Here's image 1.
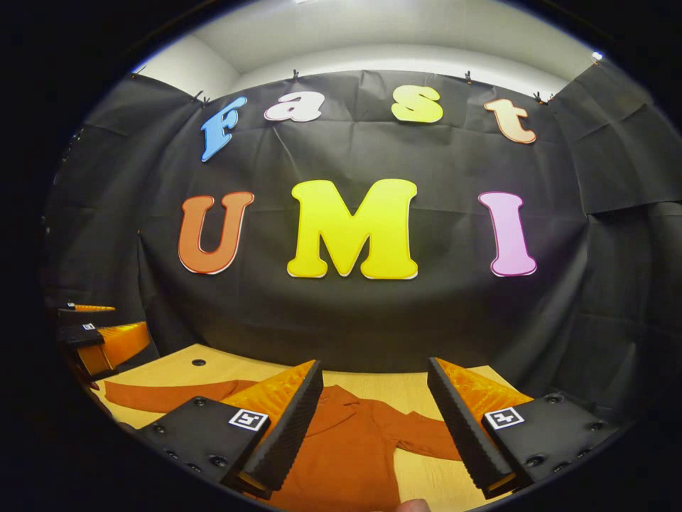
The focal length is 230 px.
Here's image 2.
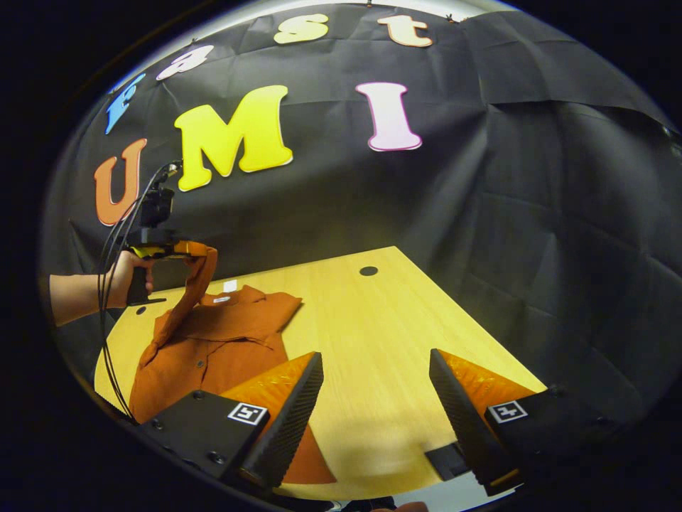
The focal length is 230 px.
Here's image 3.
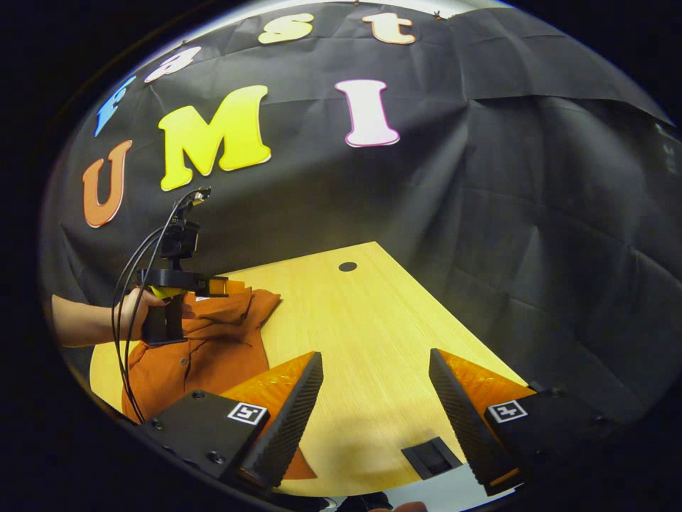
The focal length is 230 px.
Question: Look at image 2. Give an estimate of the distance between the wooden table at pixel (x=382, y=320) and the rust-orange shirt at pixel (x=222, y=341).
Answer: That's roughly 35.9 centimetres.

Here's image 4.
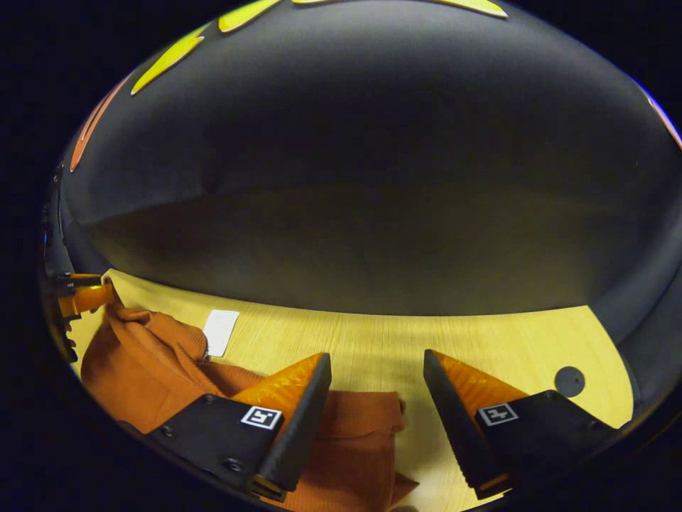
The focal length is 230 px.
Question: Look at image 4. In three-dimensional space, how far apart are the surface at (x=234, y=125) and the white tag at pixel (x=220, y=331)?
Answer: Straight line: 27.3 centimetres.

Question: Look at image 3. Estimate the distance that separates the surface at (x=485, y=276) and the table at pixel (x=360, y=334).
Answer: The distance is about 59.5 centimetres.

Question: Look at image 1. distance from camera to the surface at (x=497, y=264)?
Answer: It's 53.5 centimetres away.

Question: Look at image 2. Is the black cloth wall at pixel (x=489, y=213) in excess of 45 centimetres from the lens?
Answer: Yep

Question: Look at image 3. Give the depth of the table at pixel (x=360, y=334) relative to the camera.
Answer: It's roughly 39.9 centimetres from the lens.

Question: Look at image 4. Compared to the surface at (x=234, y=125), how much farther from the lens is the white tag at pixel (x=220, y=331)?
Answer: Around 14.5 centimetres, I think.

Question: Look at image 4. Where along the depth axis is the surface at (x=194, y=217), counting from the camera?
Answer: Its depth is about 18.8 centimetres.

